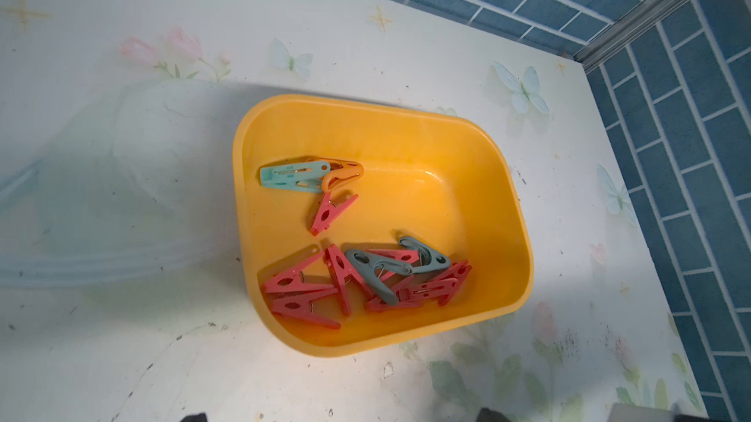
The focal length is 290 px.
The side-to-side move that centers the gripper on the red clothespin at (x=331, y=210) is 0.8 cm left.
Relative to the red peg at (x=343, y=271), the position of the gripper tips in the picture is lower.
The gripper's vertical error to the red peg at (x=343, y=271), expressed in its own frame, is 3.4 cm down.
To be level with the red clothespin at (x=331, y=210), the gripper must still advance 17.7 cm.
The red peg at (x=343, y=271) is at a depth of 24.1 cm.
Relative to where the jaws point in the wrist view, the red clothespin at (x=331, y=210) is 0.4 cm up.
